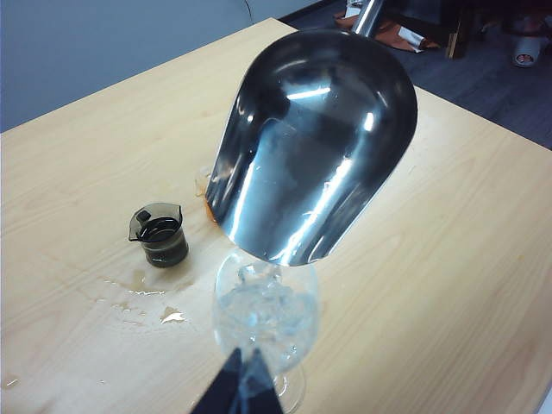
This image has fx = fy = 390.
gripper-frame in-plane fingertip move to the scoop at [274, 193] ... 0.002 m to the right / 0.035 m down
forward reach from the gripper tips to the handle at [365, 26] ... 0.254 m
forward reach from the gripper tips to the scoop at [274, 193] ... 0.161 m
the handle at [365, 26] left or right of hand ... right
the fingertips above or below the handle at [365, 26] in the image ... below
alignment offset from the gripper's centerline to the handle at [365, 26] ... 0.067 m to the right / 0.056 m up
